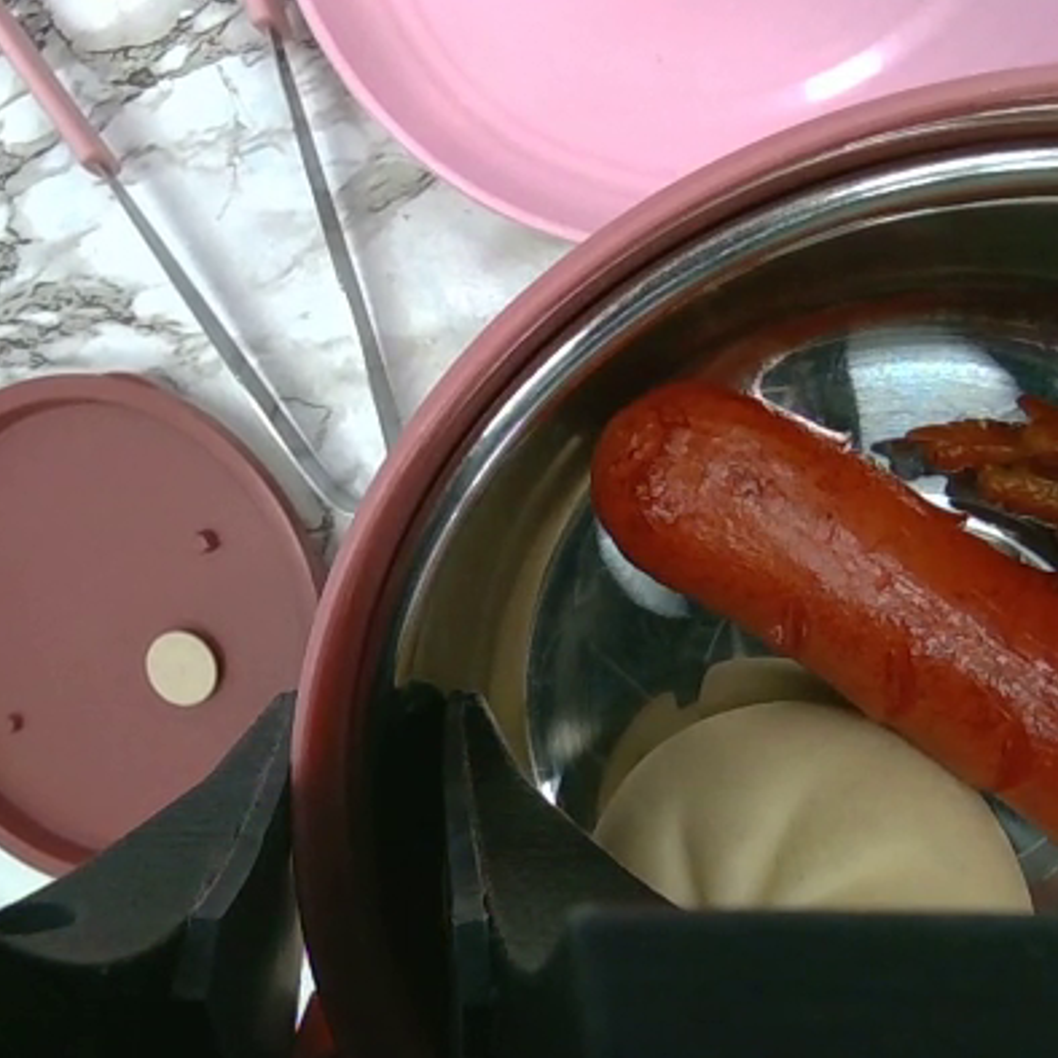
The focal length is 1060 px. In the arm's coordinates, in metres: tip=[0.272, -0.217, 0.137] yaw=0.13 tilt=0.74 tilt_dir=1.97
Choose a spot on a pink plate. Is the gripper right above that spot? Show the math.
Pink plate: pixel (565, 68)
Where the gripper would land: (516, 579)
Error right in the picture ≈ 0.011 m
Error up in the picture ≈ 0.120 m
Picture right, in the arm's axes = (cos(yaw), sin(yaw)) = (cos(0.13), sin(0.13)) = (0.992, 0.130)
Picture up, in the arm's axes = (-sin(yaw), cos(yaw)) = (-0.130, 0.992)
Move = error right × picture right + error up × picture up = 0.011 × (0.992, 0.130) + 0.120 × (-0.130, 0.992) = (-0.005, 0.120) m
Target = tip + move = (0.272, -0.217) + (-0.005, 0.120) = (0.267, -0.097) m
Distance to move = √((-0.005)² + 0.120²) = 0.120 m
Lined up (within 0.02 m)? 0.120 ≥ 0.02, so no
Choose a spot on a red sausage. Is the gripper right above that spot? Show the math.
Red sausage: pixel (731, 503)
Where the gripper would land: (516, 579)
Error right in the picture ≈ 0.046 m
Error up in the picture ≈ 0.032 m
Picture right, in the arm's axes = (cos(yaw), sin(yaw)) = (cos(0.13), sin(0.13)) = (0.992, 0.130)
Picture up, in the arm's axes = (-sin(yaw), cos(yaw)) = (-0.130, 0.992)
Move = error right × picture right + error up × picture up = 0.046 × (0.992, 0.130) + 0.032 × (-0.130, 0.992) = (0.041, 0.038) m
Target = tip + move = (0.272, -0.217) + (0.041, 0.038) = (0.313, -0.179) m
Distance to move = √(0.041² + 0.038²) = 0.056 m
Lined up (within 0.02 m)? 0.056 ≥ 0.02, so no
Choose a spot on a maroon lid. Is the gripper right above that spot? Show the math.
Maroon lid: pixel (100, 573)
Where the gripper would land: (516, 579)
Error right in the picture ≈ -0.116 m
Error up in the picture ≈ -0.003 m
Picture right, in the arm's axes = (cos(yaw), sin(yaw)) = (cos(0.13), sin(0.13)) = (0.992, 0.130)
Picture up, in the arm's axes = (-sin(yaw), cos(yaw)) = (-0.130, 0.992)
Move = error right × picture right + error up × picture up = -0.116 × (0.992, 0.130) + (-0.003) × (-0.130, 0.992) = (-0.115, -0.018) m
Target = tip + move = (0.272, -0.217) + (-0.115, -0.018) = (0.157, -0.235) m
Distance to move = √((-0.115)² + (-0.018)²) = 0.116 m
Lined up (within 0.02 m)? 0.116 ≥ 0.02, so no
